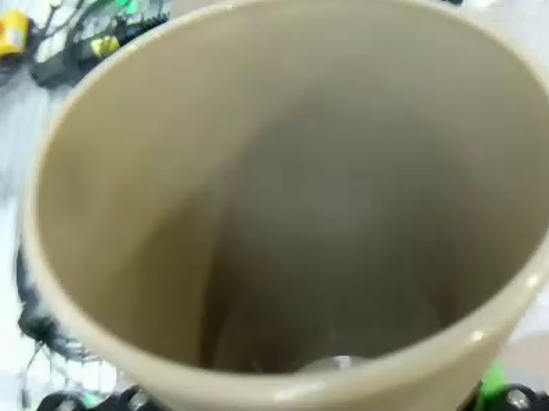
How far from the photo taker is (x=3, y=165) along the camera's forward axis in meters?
0.754

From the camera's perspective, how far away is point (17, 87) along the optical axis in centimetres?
78.2

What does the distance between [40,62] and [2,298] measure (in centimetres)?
37.5

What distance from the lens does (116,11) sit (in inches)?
28.92

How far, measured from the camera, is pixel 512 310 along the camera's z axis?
0.054 metres

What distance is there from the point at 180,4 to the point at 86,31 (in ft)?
0.828

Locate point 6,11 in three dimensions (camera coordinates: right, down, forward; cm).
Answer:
(-53.9, -36.9, 84.6)

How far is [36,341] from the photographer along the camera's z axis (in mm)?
658

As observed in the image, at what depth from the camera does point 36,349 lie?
2.175ft

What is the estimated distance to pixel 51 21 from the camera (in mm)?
735

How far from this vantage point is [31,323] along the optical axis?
627 mm

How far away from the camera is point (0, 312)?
69.9 cm

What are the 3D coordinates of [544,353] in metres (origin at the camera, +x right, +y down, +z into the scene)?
(0.239, 0.137, 0.394)

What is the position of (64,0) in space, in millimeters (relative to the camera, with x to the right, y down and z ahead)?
(-352, -327, 731)
